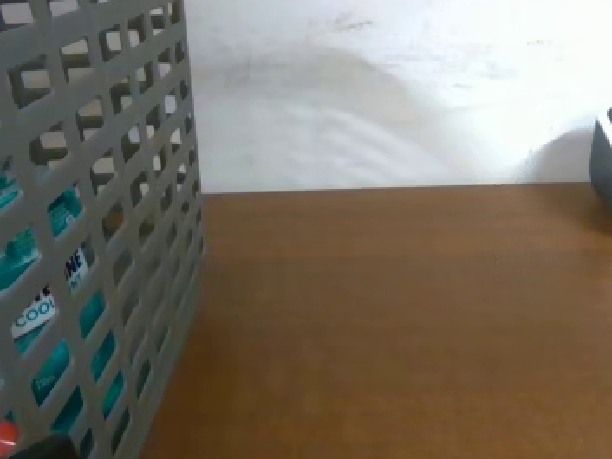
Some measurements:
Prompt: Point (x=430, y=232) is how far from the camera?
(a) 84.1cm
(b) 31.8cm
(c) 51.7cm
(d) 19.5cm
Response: c

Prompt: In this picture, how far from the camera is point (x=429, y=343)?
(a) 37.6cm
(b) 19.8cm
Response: a

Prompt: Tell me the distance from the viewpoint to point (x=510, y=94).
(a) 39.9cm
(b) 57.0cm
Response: b

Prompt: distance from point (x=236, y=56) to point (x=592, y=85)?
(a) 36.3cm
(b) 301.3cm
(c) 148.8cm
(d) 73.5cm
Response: a

